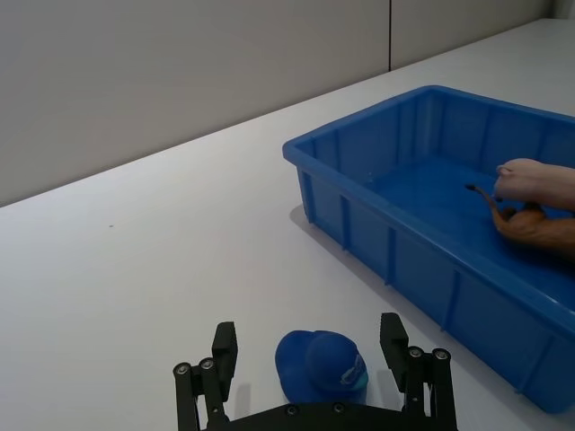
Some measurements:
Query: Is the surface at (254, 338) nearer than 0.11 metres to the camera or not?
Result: nope
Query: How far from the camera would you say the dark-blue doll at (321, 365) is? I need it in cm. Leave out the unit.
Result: 17.2
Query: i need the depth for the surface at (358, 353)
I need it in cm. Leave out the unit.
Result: 18.2
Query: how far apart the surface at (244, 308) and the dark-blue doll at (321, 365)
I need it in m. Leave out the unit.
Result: 0.081
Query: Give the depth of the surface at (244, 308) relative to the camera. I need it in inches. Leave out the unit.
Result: 9.4
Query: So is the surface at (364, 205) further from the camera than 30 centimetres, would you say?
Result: nope
